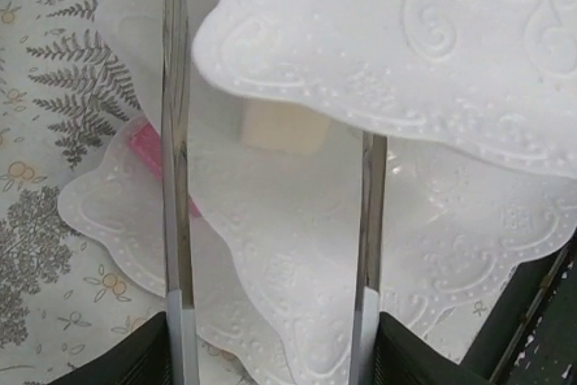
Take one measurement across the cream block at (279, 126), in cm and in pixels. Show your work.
Physical size ≈ 3.7 cm
Edge pixels: (244, 121), (324, 134)
Size in pixels = √((324 − 244)² + (134 − 121)²) = 81 px
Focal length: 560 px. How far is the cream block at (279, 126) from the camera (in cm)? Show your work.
Distance = focal length × physical size ÷ size in pixels = 560 × 3.7 ÷ 81 = 25.6 cm
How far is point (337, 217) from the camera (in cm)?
25.2
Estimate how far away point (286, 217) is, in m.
0.244
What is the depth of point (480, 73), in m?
0.136
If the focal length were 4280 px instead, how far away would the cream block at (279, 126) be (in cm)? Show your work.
Distance = focal length × physical size ÷ size in pixels = 4280 × 3.7 ÷ 81 = 195.5 cm
